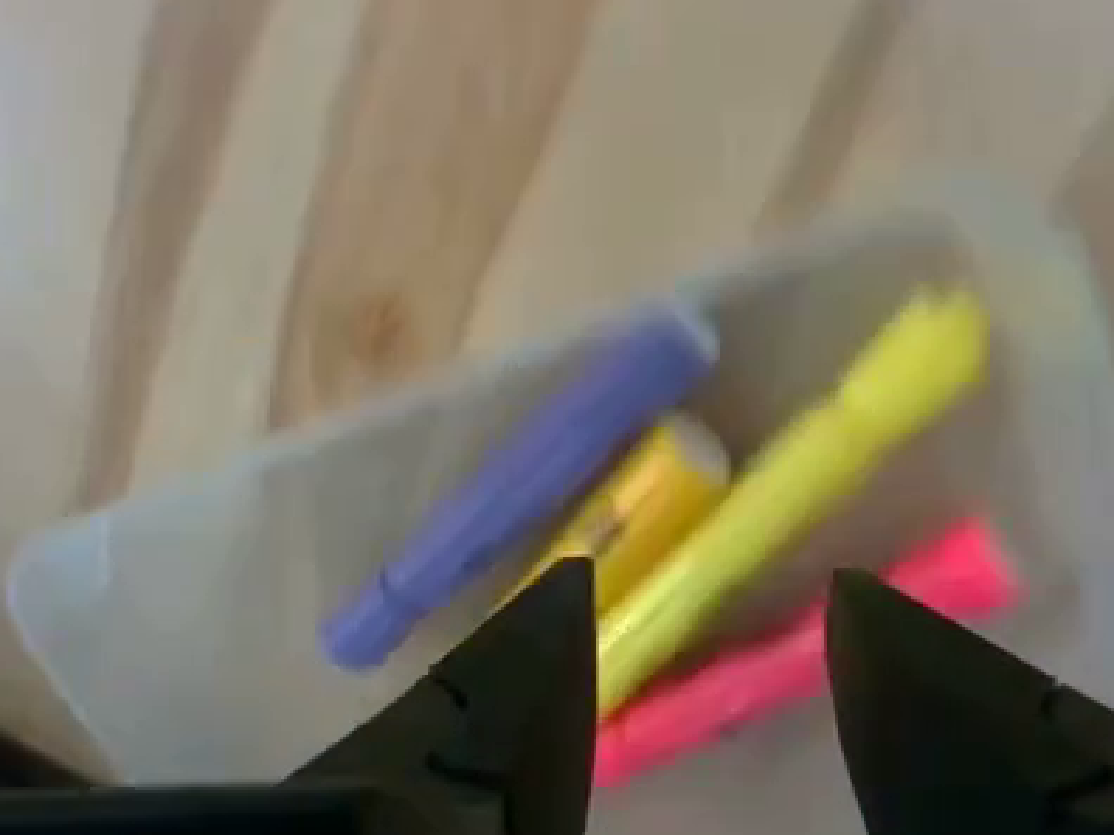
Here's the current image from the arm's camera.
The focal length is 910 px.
If a tracker's offset is estimated x minus true x (rightward positive), and it put the estimate on the pink marker at pixel x=952, y=574 when the truth was the purple marker at pixel x=639, y=378, is the offset negative or positive? Answer: positive
After a horizontal flip of the picture, would the pink marker at pixel x=952, y=574 sit further to the right or left than the purple marker at pixel x=639, y=378? Answer: left
